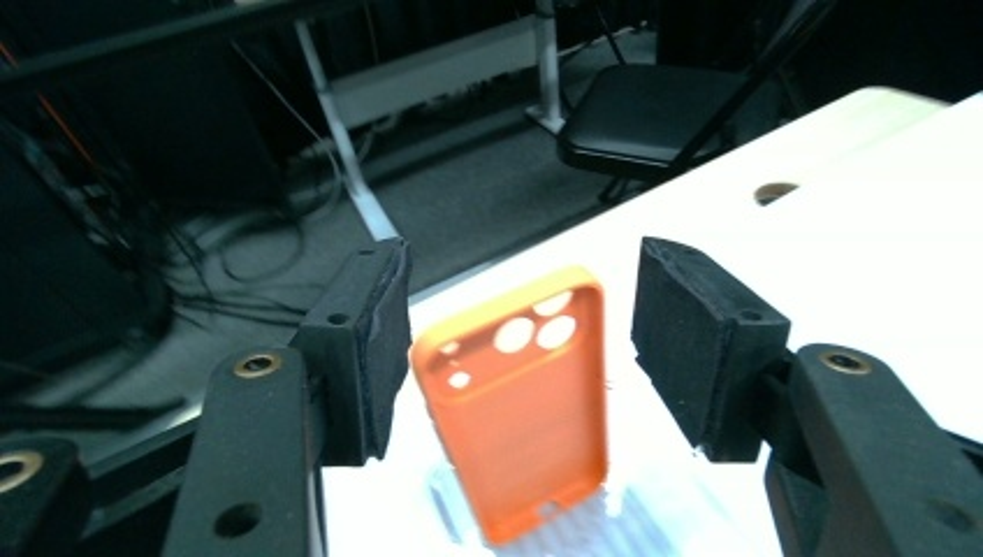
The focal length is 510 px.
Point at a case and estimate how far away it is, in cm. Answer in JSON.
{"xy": [518, 402], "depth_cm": 21.4}
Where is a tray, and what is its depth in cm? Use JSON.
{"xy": [578, 518], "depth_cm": 26.5}
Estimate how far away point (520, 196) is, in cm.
155.1
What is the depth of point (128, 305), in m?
1.236
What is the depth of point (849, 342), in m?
0.319
